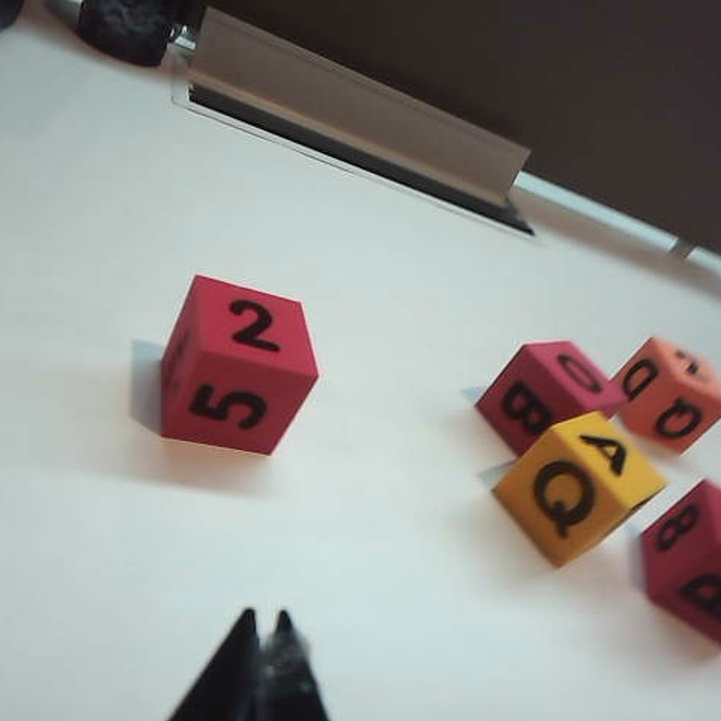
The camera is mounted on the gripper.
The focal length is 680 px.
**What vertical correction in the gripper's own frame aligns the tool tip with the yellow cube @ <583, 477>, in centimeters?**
down by 12.5 cm

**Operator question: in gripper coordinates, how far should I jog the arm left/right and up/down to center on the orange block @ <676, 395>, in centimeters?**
right by 24.0 cm / down by 16.4 cm

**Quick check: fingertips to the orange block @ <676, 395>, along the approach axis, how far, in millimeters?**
333 mm

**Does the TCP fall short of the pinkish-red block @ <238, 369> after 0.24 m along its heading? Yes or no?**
no

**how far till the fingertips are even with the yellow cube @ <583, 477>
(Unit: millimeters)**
193 mm

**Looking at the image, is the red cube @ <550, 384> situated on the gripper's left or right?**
right

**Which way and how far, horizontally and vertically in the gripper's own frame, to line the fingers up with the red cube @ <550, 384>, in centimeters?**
right by 12.8 cm / down by 11.5 cm

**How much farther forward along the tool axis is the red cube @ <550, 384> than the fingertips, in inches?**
10.3 in

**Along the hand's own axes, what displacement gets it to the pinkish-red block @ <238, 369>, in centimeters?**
left by 2.8 cm / down by 5.2 cm / forward by 16.6 cm

